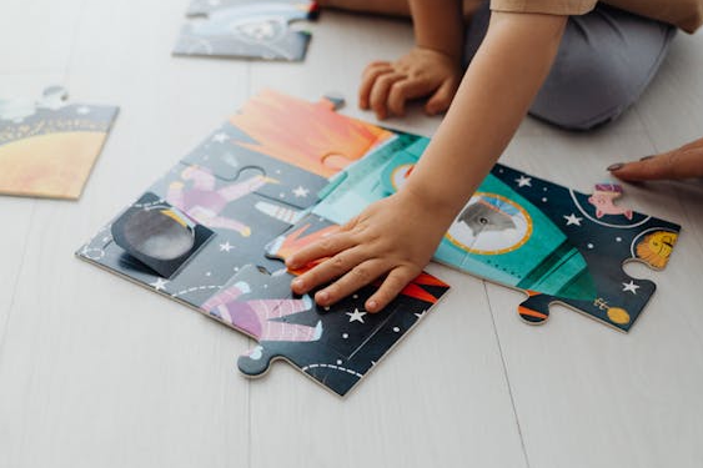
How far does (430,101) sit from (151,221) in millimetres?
422

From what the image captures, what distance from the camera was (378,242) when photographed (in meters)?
0.82

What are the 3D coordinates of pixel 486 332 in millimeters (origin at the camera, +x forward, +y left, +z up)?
(795, -136, -100)

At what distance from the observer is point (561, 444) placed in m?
0.70

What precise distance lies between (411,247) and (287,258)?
5.2 inches

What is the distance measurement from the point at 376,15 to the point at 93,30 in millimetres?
467

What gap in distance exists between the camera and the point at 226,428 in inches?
27.8

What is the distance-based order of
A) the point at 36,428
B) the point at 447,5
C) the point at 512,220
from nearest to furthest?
the point at 36,428 → the point at 512,220 → the point at 447,5

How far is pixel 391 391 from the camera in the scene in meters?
0.74

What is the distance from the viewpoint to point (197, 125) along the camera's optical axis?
1059 millimetres

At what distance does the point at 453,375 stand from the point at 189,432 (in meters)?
0.25

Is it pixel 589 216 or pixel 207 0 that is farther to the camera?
pixel 207 0

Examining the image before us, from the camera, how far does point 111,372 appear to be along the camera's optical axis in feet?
2.47

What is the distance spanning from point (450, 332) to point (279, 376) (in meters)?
0.18

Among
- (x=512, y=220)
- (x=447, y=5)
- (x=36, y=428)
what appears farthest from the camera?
(x=447, y=5)

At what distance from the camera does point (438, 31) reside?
3.70 feet

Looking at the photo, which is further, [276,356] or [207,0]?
[207,0]

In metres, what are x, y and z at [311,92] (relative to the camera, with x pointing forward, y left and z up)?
(1.12, 0.06, 0.20)

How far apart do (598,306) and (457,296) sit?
14 centimetres

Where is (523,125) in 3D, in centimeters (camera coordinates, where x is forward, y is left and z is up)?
(107, -23, 15)

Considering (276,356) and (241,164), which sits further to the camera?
(241,164)

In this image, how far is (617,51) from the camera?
1049mm

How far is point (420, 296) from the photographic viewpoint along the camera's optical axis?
0.82 meters
